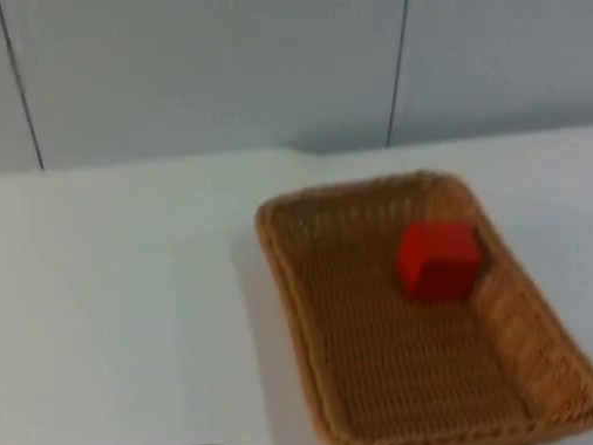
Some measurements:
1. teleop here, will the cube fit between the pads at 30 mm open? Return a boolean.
False
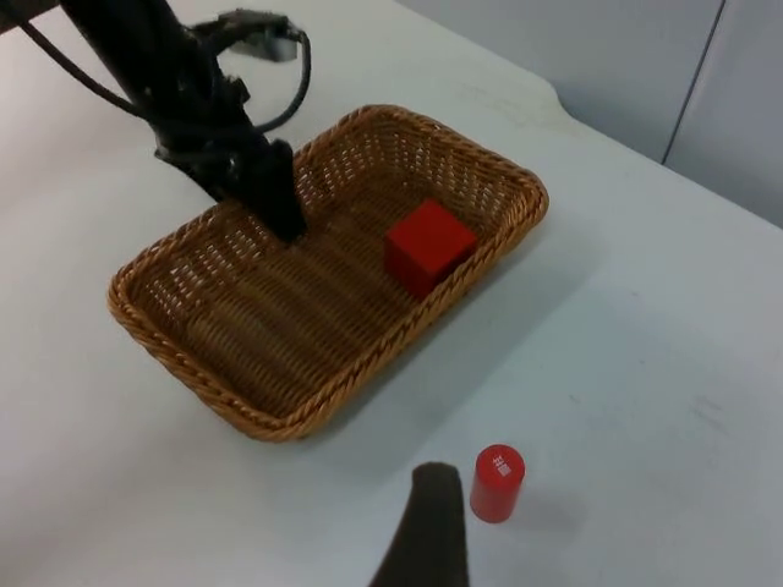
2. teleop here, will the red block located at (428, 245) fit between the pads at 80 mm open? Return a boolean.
True
